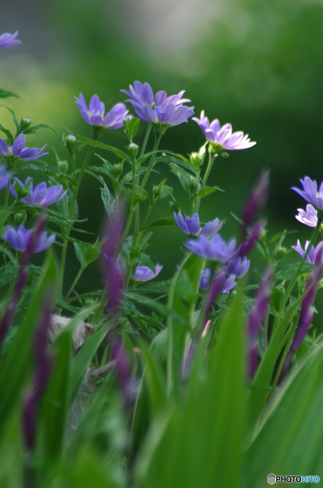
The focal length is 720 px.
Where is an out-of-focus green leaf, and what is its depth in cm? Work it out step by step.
Position in the image: (182, 310)
Opposite edges: (168, 390), (191, 253)
Size in the image = √((191 - 168)² + (390 - 253)²) = 139 px
True size ≈ 6.7 cm
Depth = focal length × true size / size in the image = 720 × 6.7 / 139 = 34.7 cm
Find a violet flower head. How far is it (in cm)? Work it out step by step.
Position in the image: (158, 105)
Opposite edges: (120, 90), (191, 116)
Size in the image = √((191 - 120)² + (116 - 90)²) = 76 px
True size ≈ 4.6 cm
Depth = focal length × true size / size in the image = 720 × 4.6 / 76 = 43.6 cm
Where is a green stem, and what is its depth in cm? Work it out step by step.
Position in the image: (70, 216)
Opposite edges: (58, 292), (93, 138)
Size in the image = √((93 - 58)² + (292 - 138)²) = 158 px
True size ≈ 9.4 cm
Depth = focal length × true size / size in the image = 720 × 9.4 / 158 = 42.8 cm
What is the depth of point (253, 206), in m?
0.291
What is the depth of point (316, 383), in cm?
31.8
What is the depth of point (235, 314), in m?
0.276
